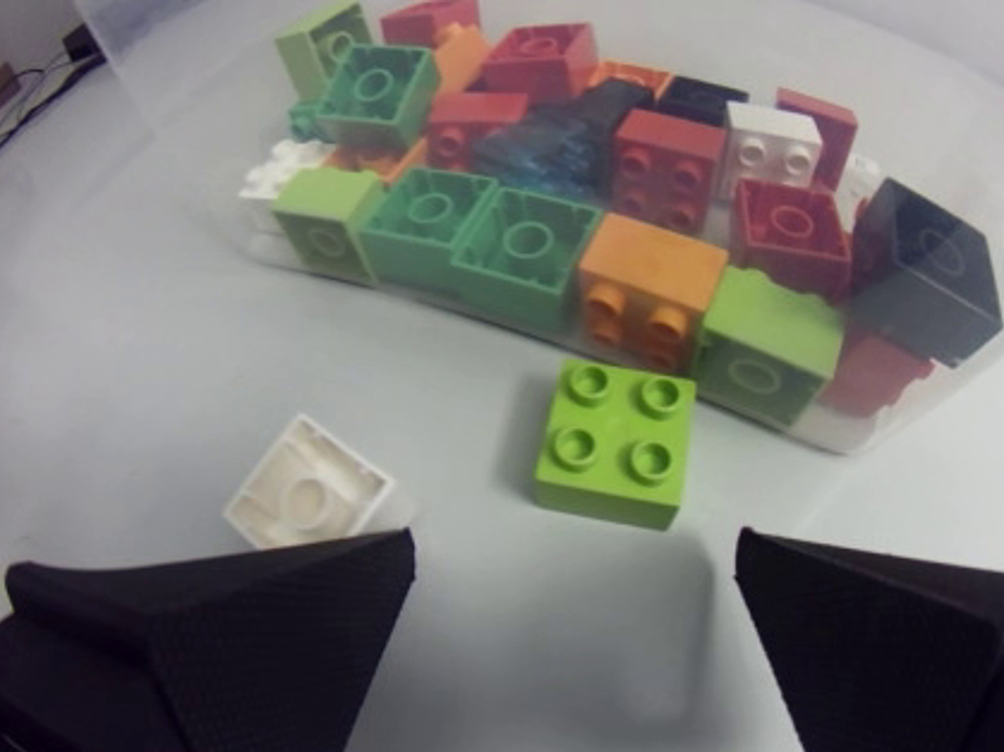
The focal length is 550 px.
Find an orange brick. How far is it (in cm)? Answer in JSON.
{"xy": [648, 267], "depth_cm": 10.7}
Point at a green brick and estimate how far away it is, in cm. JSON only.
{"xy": [772, 331], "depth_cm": 10.8}
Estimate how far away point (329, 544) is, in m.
0.081
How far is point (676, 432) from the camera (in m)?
0.118
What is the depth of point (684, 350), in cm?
12.7
